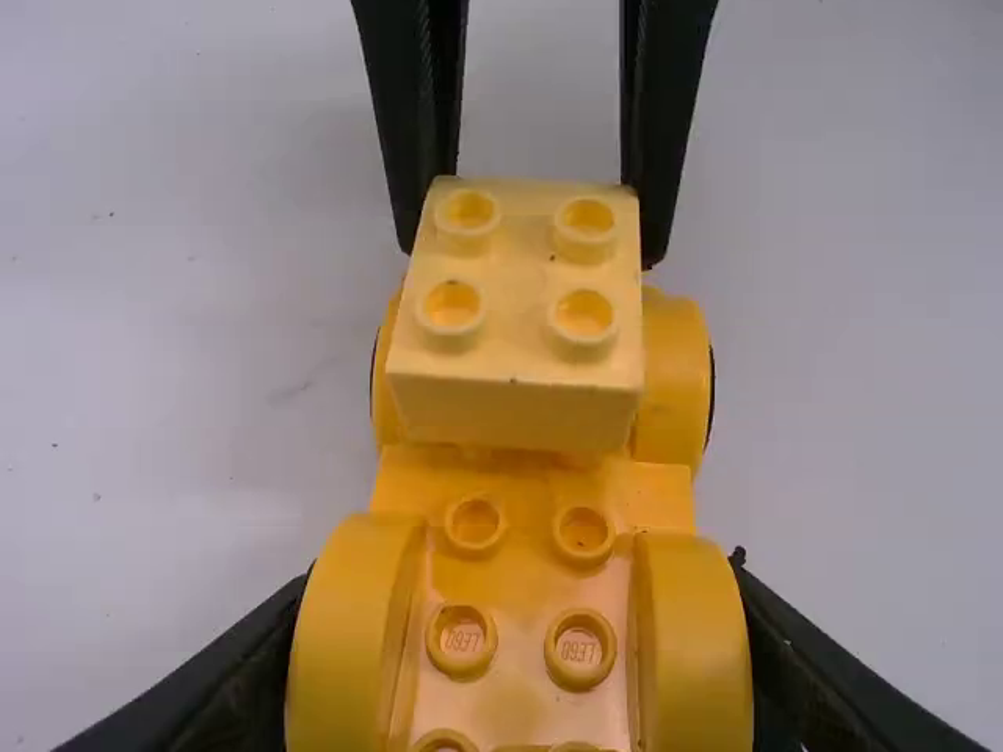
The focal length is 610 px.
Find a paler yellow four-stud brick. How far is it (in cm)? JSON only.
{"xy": [517, 414], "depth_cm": 8.2}
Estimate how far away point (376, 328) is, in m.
0.146
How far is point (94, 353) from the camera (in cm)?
14.1
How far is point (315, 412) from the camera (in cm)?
13.2
